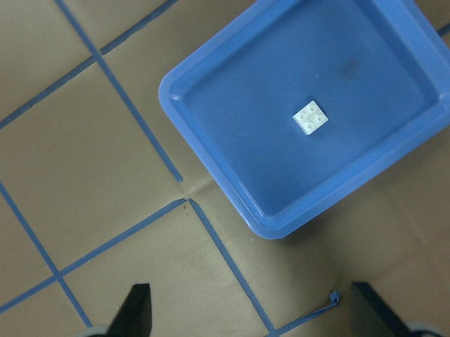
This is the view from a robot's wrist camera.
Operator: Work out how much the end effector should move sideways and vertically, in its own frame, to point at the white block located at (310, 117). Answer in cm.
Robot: The alignment correction needed for the white block located at (310, 117) in the gripper's frame is 9.6 cm right and 9.5 cm up.
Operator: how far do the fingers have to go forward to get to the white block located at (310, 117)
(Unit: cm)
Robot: The gripper's remaining advance to be level with the white block located at (310, 117) is 28.4 cm.
